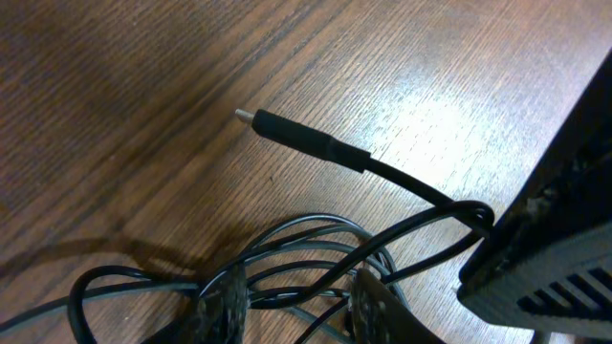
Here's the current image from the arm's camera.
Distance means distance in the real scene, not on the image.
The spot at (457,77) to the spot at (570,48), how far? -> 13 cm or so.
Estimate depth: the spot at (352,179). -> 16 cm or so.
Can you measure the spot at (354,41) to the spot at (539,139)? -> About 17 cm apart.
depth check: the spot at (123,324) beyond the spot at (570,48)? Write 1 for yes and 0 for no. -> 0
Determine the distance from the spot at (123,324) to the spot at (93,202). -> Approximately 5 cm.
What is the distance between the camera and the spot at (539,139)? -> The spot at (539,139) sits about 23 cm away.
Estimate the distance from the camera to the spot at (93,202). -> Somewhere near 12 cm.
